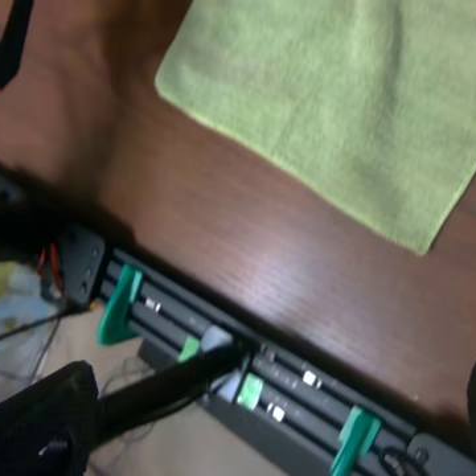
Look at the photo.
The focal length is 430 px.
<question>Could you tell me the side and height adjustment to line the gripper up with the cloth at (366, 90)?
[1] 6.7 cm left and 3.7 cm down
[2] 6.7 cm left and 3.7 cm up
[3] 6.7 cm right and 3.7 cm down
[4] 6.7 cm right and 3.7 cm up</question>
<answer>4</answer>
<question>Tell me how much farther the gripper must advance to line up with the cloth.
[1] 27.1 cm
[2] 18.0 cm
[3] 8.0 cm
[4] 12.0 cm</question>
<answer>1</answer>
